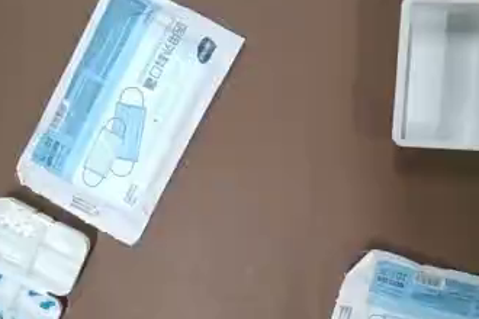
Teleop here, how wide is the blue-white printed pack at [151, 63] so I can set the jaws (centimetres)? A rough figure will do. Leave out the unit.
14

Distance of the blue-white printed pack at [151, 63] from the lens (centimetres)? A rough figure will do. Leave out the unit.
57

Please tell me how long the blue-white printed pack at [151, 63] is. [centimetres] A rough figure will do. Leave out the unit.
24

